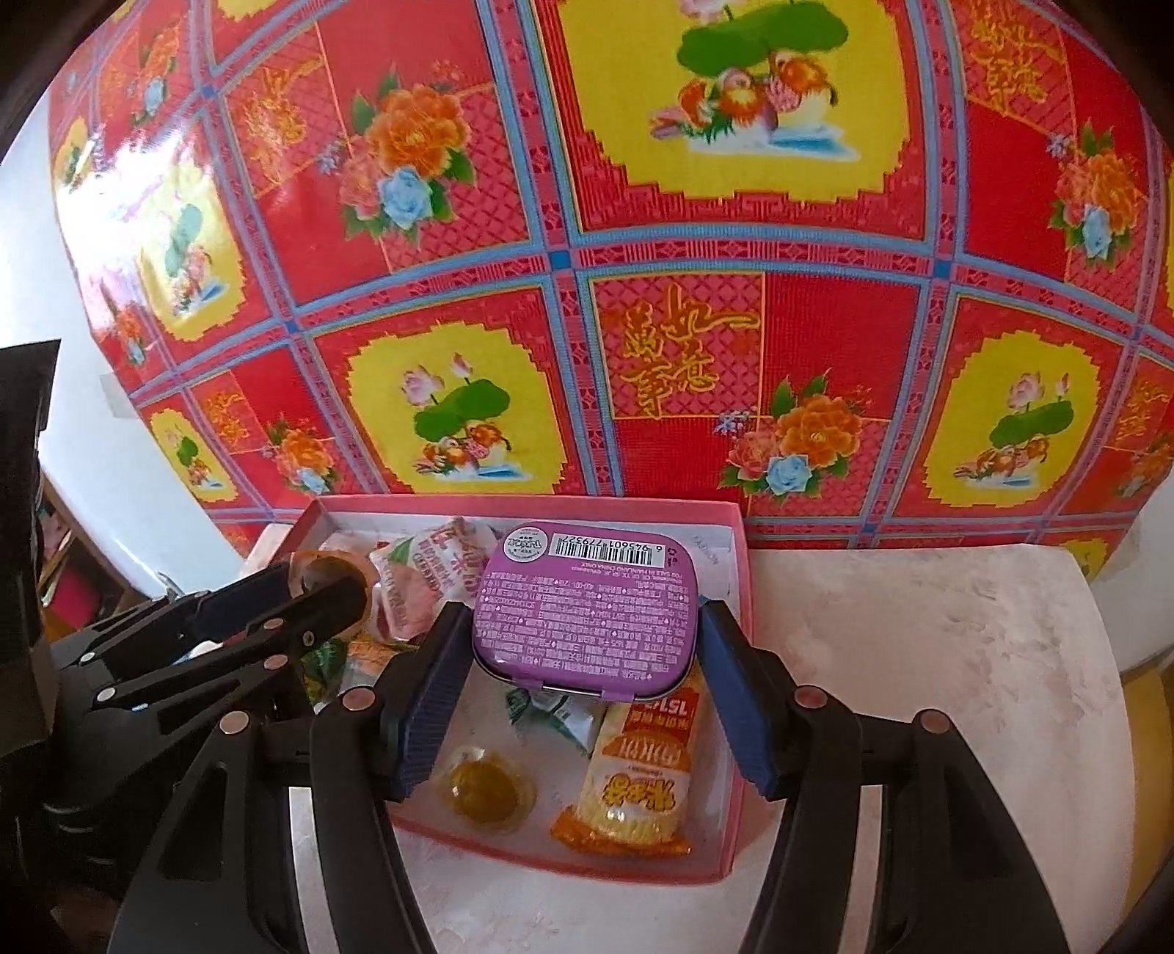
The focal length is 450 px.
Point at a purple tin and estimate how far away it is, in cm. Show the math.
Pixel: (577, 607)
Endpoints: (477, 598), (695, 624)
Span in pixels = √((695 - 477)² + (624 - 598)²) = 220 px
Physical span ≈ 5.6 cm
Depth = focal length × physical span / span in pixels = 450 × 5.6 / 220 = 11.5 cm
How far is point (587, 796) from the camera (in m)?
0.135
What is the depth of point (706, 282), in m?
0.147
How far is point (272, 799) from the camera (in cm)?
5.2
